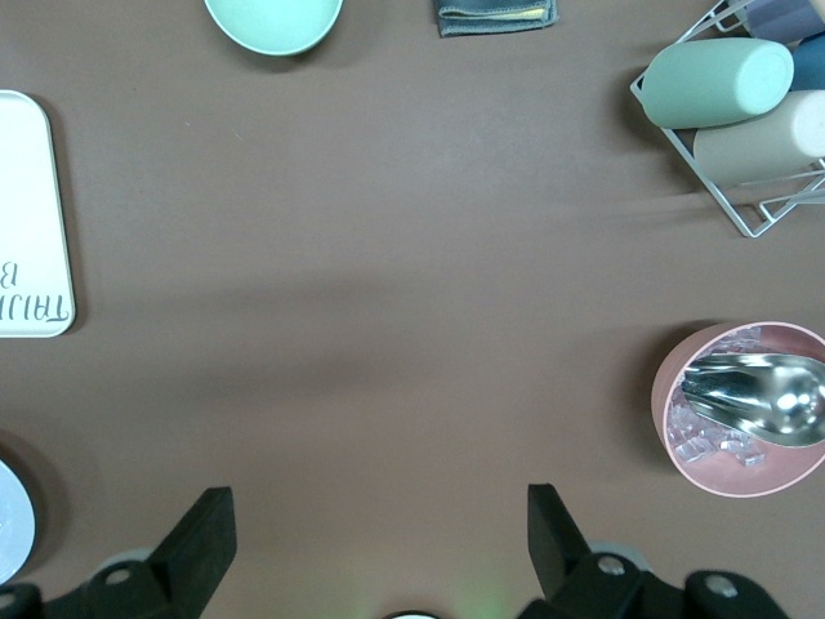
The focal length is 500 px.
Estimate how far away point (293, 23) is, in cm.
50.5
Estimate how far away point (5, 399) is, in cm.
59.3
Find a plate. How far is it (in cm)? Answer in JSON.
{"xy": [35, 280], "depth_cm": 56.2}
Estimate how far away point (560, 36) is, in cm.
52.3
